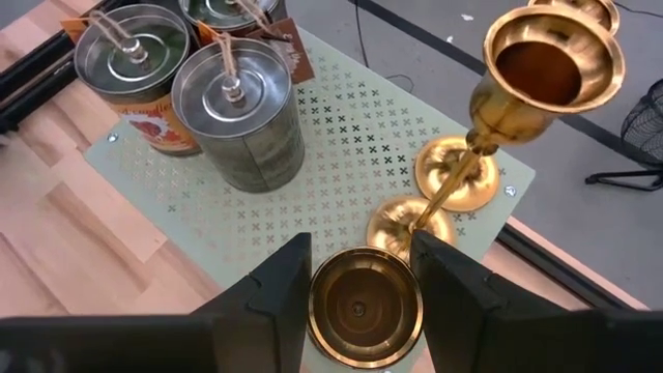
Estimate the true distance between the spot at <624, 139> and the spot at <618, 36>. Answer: 54.2 cm
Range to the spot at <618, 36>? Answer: 147.9 cm
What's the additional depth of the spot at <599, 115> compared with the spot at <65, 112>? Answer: 86.4 cm
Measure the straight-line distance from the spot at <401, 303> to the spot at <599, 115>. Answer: 169.8 cm
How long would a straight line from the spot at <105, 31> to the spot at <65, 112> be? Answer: 36.4 cm
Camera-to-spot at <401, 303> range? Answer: 9.6 cm
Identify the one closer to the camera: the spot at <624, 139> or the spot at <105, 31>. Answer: The spot at <105, 31>
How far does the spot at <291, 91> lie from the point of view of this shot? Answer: 21.2 cm
